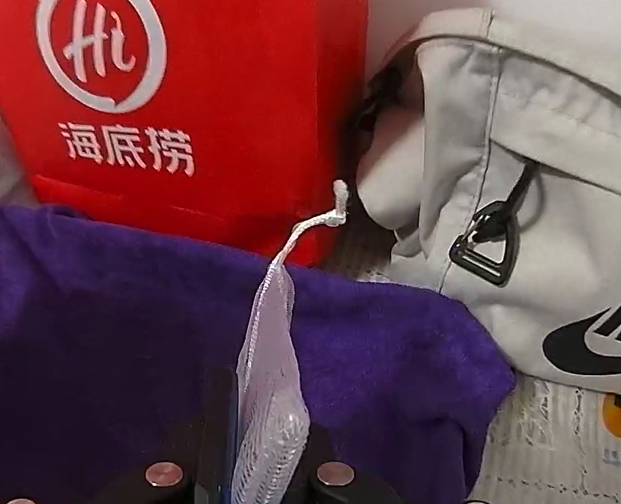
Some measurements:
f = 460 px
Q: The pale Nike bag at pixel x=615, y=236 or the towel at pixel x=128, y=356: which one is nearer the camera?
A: the pale Nike bag
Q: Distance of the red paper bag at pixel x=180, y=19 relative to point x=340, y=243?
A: 18.0 centimetres
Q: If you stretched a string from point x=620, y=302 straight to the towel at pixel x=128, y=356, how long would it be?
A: 25.9 centimetres
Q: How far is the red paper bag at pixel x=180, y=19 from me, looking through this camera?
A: 18.3 centimetres
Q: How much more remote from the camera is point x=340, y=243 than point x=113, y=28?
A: 12.1 centimetres
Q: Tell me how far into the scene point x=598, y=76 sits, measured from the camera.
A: 16.2 centimetres
